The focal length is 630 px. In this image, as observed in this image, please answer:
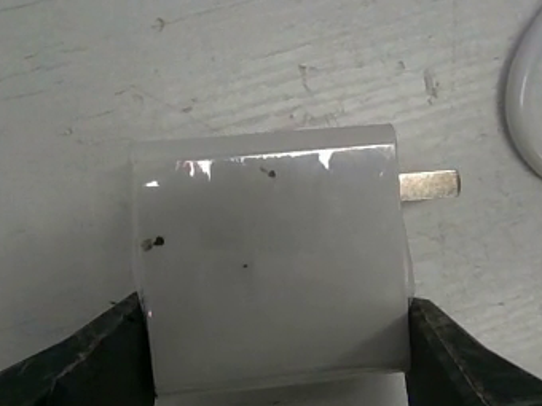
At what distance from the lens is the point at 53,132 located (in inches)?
6.13

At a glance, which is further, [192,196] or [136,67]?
[136,67]

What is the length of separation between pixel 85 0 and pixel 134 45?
1.6cm

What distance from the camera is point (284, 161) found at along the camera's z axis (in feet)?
0.427

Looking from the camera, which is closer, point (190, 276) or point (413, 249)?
point (190, 276)

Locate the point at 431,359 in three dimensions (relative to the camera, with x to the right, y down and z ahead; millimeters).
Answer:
(26, 26, 100)

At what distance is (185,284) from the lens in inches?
5.06

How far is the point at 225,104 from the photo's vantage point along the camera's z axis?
0.518 ft

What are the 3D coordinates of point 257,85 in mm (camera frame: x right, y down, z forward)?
(-3, -29, 158)

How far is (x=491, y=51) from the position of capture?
16.2cm

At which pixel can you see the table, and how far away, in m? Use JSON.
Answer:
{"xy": [0, 45], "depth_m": 0.155}

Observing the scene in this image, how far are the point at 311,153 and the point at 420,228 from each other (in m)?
0.046

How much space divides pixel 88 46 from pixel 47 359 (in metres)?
0.084

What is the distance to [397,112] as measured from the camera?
0.160 m

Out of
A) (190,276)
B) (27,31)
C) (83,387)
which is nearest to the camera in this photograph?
(83,387)

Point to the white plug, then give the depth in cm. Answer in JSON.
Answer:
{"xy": [268, 252], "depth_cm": 12.9}

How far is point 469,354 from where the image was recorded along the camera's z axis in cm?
10.1

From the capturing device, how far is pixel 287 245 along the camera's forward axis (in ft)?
0.425
